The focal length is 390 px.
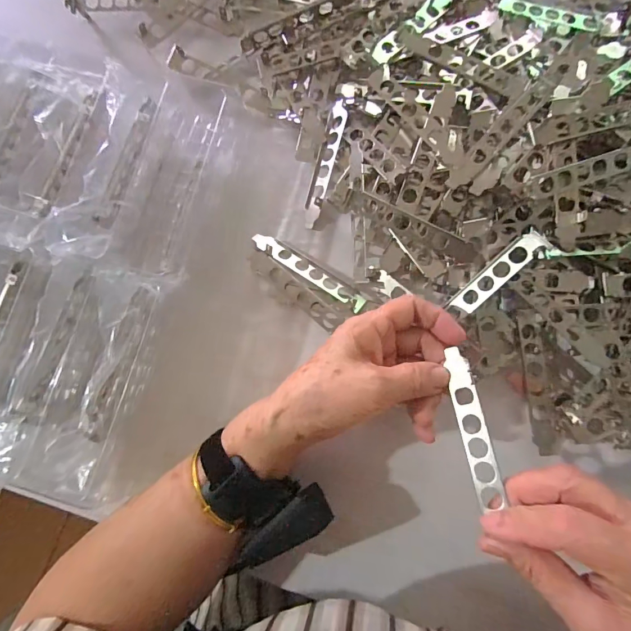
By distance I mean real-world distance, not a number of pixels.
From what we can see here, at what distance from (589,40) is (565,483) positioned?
39.4 cm

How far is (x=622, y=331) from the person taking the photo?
1.030ft

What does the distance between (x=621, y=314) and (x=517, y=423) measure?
0.396 ft

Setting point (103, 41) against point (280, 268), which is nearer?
point (280, 268)

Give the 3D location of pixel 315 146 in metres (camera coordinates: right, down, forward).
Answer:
(0.000, -0.158, 0.361)

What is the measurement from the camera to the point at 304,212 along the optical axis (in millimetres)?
364

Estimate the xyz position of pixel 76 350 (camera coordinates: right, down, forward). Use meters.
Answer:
(-0.193, 0.028, 0.315)

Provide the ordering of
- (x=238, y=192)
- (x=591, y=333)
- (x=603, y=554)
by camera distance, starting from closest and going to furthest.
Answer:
(x=603, y=554), (x=591, y=333), (x=238, y=192)

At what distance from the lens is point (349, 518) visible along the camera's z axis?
33.1 cm

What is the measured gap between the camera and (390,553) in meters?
0.325

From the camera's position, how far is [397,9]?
0.352 metres

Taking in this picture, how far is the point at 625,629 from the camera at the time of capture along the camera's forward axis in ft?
0.668

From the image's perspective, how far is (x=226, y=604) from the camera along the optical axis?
1.215 feet

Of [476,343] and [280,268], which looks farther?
[280,268]

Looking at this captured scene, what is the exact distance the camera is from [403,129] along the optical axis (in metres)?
0.348

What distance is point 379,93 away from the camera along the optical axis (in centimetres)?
34.8

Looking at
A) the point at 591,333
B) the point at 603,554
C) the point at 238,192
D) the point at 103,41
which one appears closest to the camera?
the point at 603,554

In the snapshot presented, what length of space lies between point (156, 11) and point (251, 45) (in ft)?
0.382

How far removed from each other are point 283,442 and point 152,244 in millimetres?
202

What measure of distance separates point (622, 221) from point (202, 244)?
359 millimetres

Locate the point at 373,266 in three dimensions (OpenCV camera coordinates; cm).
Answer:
(5.2, -4.4, 34.6)

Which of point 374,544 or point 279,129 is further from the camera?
point 279,129

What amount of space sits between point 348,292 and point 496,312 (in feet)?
0.405
